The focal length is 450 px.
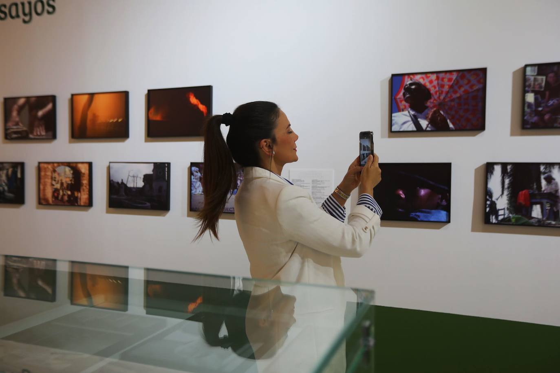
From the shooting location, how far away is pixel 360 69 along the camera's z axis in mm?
4207

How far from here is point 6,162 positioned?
5715mm

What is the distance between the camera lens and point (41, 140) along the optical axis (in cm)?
556

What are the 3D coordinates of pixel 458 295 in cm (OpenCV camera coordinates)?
(158, 97, 395)

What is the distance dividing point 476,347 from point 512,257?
0.82 metres

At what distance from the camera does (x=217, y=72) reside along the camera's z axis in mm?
4734

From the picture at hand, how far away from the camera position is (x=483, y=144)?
12.6 ft

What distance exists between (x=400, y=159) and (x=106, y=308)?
3.48 metres

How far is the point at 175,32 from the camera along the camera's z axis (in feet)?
16.1

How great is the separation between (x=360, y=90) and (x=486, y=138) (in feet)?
3.91

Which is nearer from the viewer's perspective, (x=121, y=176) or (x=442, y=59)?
(x=442, y=59)

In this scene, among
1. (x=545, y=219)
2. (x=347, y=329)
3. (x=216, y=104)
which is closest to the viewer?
(x=347, y=329)

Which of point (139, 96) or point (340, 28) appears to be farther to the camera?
point (139, 96)

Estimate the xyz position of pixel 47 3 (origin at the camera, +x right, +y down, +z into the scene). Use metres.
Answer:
(-2.88, -2.27, 5.53)

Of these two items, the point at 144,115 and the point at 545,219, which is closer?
the point at 545,219

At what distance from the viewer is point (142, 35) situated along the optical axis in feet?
16.6

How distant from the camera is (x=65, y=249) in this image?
5500 mm

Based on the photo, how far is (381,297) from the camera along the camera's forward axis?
4195mm

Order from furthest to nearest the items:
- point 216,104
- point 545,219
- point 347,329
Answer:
point 216,104 → point 545,219 → point 347,329

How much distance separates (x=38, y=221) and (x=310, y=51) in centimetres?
399

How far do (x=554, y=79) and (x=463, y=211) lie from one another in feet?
4.26

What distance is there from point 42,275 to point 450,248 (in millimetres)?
3502

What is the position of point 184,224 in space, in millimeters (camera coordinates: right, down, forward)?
(-1063, 422, 4941)
